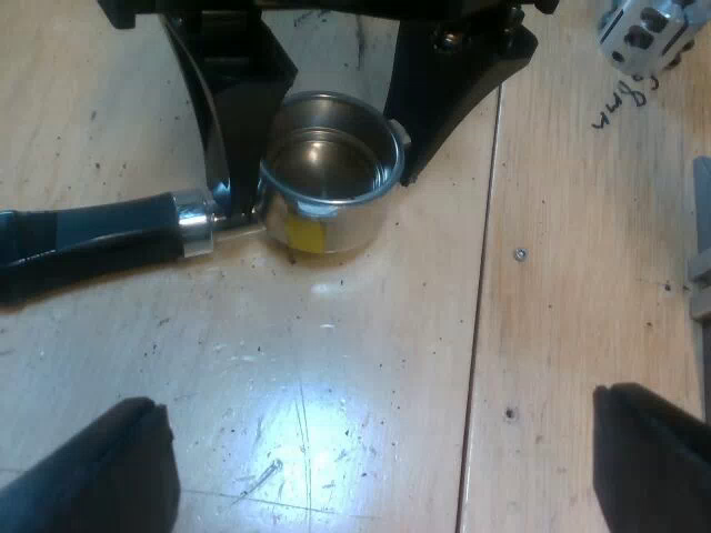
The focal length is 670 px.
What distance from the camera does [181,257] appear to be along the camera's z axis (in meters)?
0.272

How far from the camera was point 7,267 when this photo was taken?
235 millimetres

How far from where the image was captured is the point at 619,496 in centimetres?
11.1

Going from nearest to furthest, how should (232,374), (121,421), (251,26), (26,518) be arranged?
(26,518)
(121,421)
(251,26)
(232,374)

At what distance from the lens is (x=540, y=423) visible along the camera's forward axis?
0.888ft

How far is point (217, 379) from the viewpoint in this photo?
0.846ft

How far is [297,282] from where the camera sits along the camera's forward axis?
0.276 m

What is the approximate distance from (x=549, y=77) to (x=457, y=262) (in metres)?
0.114

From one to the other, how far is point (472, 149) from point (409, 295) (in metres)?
0.080

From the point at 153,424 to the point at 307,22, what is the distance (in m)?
0.260

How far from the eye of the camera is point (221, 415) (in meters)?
0.253

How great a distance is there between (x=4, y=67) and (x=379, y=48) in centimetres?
16.6

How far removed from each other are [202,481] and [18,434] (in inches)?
2.63

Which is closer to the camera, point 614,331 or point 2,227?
point 2,227

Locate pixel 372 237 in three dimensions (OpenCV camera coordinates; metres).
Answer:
(0.003, -0.020, 0.281)

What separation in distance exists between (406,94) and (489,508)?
0.160 meters

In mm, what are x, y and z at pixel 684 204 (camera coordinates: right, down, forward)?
(151, -37, 320)

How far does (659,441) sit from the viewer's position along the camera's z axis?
0.317 ft

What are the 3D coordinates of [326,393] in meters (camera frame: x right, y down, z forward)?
(-0.015, 0.043, 0.262)

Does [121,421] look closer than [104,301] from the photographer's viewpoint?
Yes

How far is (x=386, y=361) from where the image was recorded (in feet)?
0.886

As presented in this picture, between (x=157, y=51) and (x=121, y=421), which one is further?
(x=157, y=51)

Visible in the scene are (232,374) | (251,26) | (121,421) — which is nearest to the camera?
(121,421)
